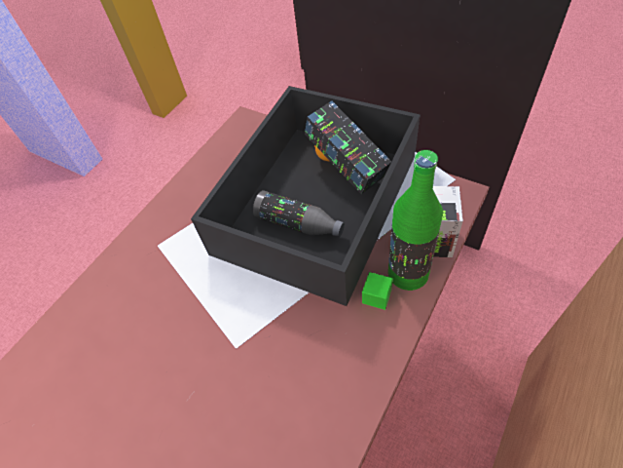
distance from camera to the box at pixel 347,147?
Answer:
About 92.1 cm
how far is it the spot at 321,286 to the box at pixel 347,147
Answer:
About 28.7 cm
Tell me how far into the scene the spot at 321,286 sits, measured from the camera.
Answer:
About 81.9 cm
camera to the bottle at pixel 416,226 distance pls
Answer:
About 69.6 cm
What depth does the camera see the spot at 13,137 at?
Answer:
About 227.4 cm
